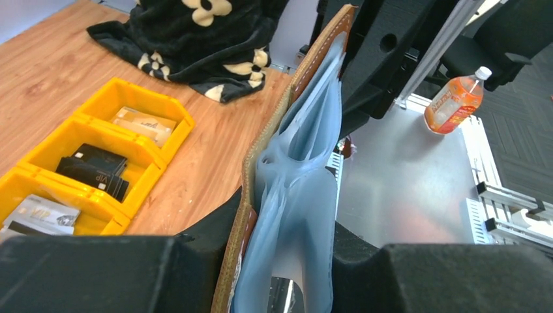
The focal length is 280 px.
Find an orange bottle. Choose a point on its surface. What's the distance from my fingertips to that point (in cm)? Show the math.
Where the fingertips would meet: pixel (280, 194), depth ≈ 14.9 cm
Orange bottle: pixel (458, 100), depth ≈ 73.9 cm
Ahead = object depth - fingertip depth = 73.9 - 14.9 = 59.0 cm
Right of the fingertips ≈ 46.8 cm
Down from the fingertips ≈ -17.4 cm
Straight-line distance = √(ahead² + right² + down²) = √(59.0² + 46.8² + (-17.4)²) = 77.3 cm
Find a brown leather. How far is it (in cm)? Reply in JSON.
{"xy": [338, 25], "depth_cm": 10.3}
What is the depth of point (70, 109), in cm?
59.2
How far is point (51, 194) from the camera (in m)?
0.44
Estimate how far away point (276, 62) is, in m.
0.89
